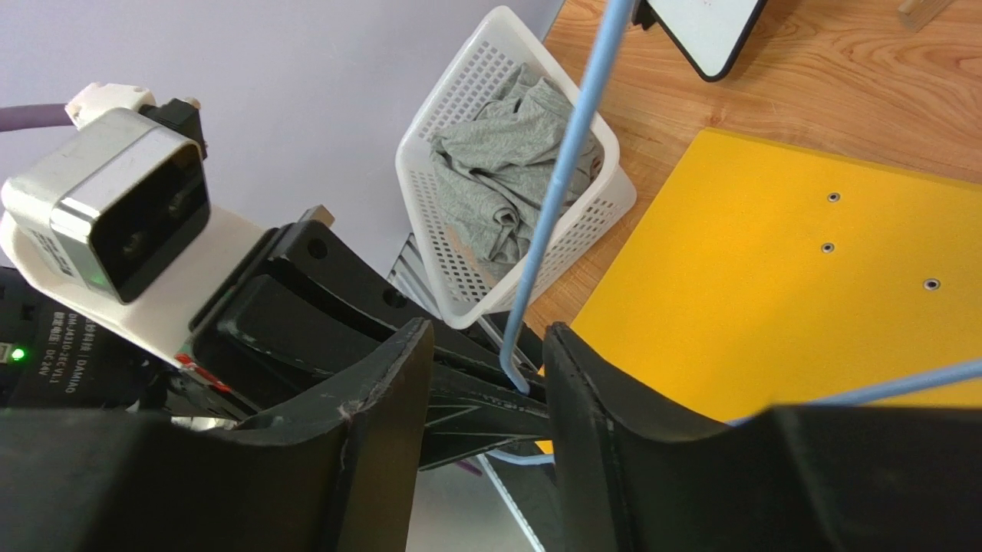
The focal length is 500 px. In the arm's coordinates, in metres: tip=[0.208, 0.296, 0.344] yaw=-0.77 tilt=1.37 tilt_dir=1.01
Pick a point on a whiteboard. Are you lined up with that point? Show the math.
Whiteboard: at (707, 25)
Where the gripper would land, going straight down: (767, 403)
Gap right in the image ≈ 0.005 m, ignoring height (the point only appears left of the landing spot because of the viewpoint)
Gap up in the image ≈ 0.344 m
Image right, in the arm's axes = (cos(yaw), sin(yaw)) = (cos(-0.77), sin(-0.77)) = (0.718, -0.696)
Image up, in the arm's axes = (-sin(yaw), cos(yaw)) = (0.696, 0.718)
Move = gap right * image right + gap up * image up = 0.005 * (0.718, -0.696) + 0.344 * (0.696, 0.718) = (0.243, 0.244) m
Goal = tip + move = (0.208, 0.296) + (0.243, 0.244) = (0.451, 0.540) m
Distance to move = sqrt(0.243^2 + 0.244^2) = 0.344 m
Lined up (within 0.02 m)? 0.344 >= 0.02, so no
